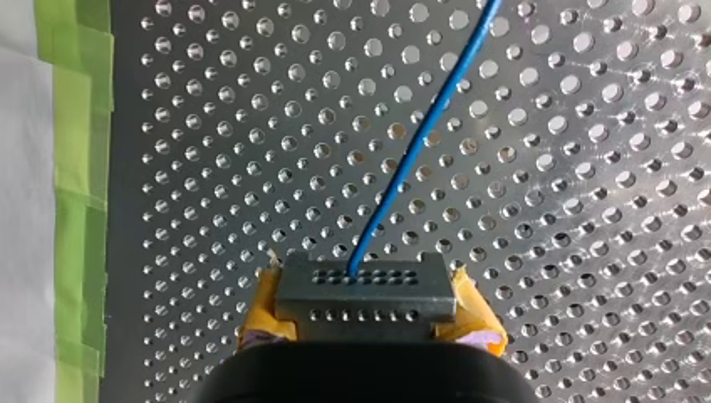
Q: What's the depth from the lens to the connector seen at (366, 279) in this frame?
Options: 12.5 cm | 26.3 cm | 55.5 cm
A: 12.5 cm
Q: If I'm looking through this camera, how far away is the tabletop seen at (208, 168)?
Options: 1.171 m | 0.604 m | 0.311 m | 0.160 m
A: 0.311 m
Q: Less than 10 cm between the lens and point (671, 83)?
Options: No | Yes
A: No
